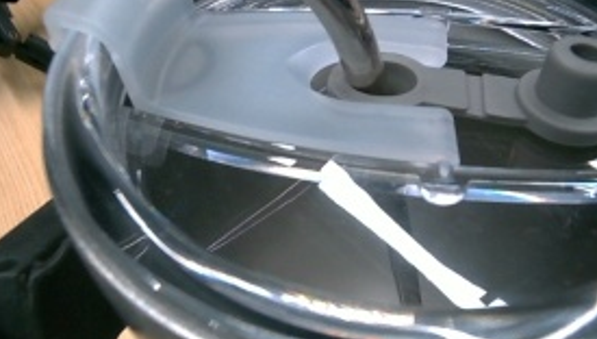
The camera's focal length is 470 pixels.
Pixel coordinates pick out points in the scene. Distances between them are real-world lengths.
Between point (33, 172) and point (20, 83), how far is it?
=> 11 cm.
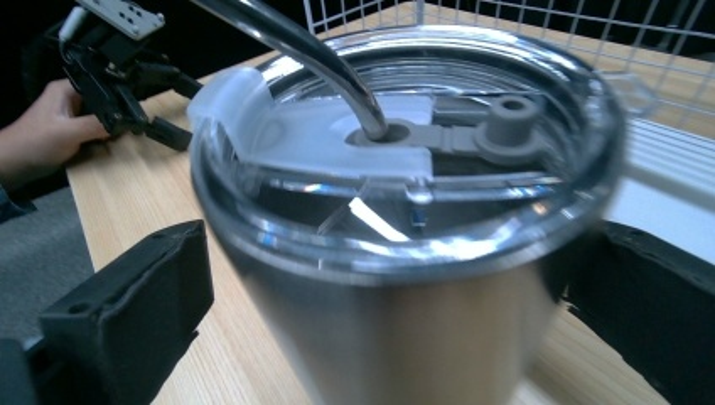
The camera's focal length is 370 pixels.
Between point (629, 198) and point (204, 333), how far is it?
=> 31 cm.
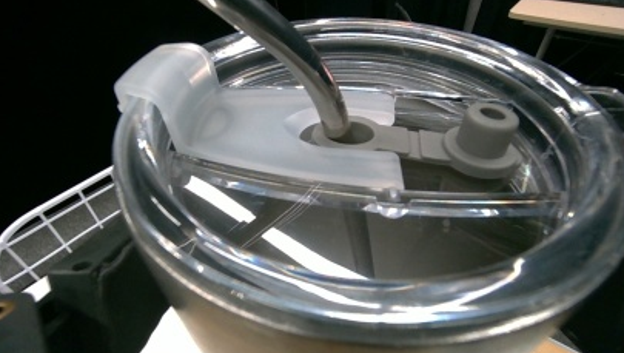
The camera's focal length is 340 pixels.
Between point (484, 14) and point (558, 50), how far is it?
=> 38 cm.
